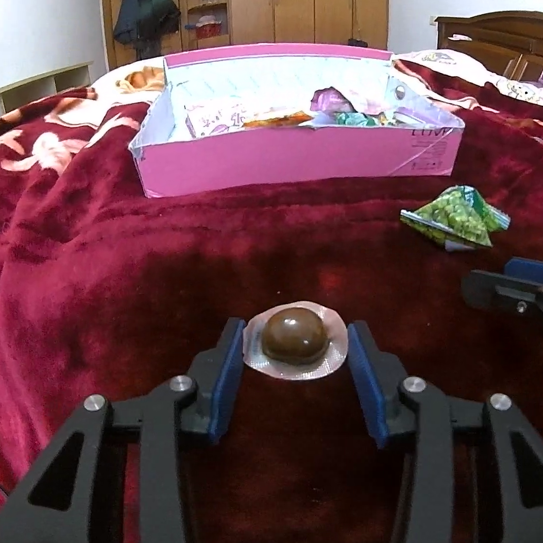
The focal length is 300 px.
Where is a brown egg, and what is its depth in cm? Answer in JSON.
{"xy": [294, 336], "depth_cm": 10.9}
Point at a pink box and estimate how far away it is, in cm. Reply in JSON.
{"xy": [173, 167], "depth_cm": 19.4}
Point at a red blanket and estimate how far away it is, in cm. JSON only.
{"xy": [62, 286], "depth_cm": 12.1}
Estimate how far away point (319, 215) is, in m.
0.178
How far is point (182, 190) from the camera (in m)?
0.208
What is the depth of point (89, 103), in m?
0.443
